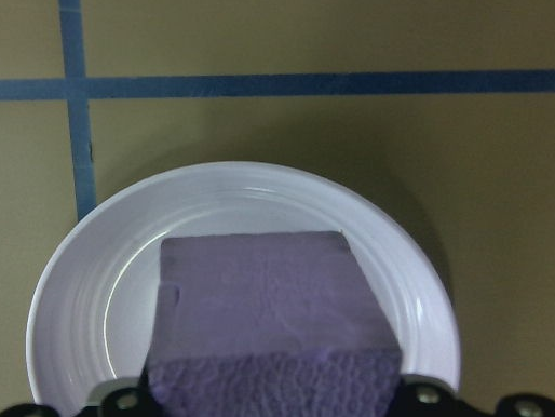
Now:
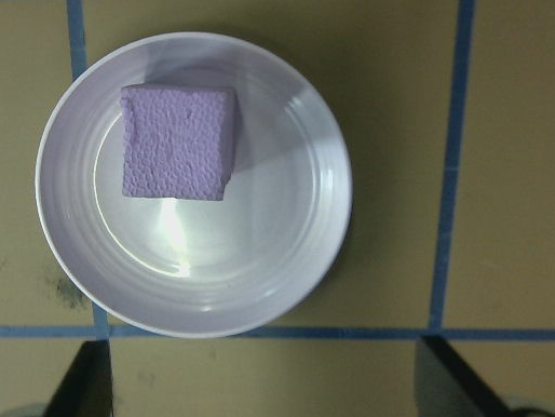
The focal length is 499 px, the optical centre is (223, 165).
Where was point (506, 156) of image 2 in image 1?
out of view
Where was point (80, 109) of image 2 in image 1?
[86, 253]
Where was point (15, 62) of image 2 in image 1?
[0, 182]
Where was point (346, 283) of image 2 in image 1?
out of view
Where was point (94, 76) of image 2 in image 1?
[105, 215]
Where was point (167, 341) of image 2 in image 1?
out of view
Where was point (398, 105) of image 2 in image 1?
[511, 241]
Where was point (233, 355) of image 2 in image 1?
out of view
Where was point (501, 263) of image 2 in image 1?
out of view
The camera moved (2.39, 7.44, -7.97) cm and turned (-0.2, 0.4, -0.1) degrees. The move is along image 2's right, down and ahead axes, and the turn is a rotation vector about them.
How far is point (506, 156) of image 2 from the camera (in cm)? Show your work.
Match in image 1: out of view, so can't triangulate
Estimated depth ≈ 32.3 cm
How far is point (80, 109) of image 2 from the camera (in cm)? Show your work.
Match in image 1: (86, 253)
Lens distortion: small
With the camera's turn undone = (86, 253) rotated by (0.2, -0.4, 0.1) degrees = (82, 251)
Parallax in y = 251 − 109 = 142 px
Pixels from centre = 251 − 165 = 86 px
Depth = (focal length × move down − pixels from centre × move ahead) / parallax = (499 × 7.44 − 86 × (-7.97)) / 142 = (3712.56 − (-685.42)) / 142 = 4397.98 / 142 = 31.0 cm
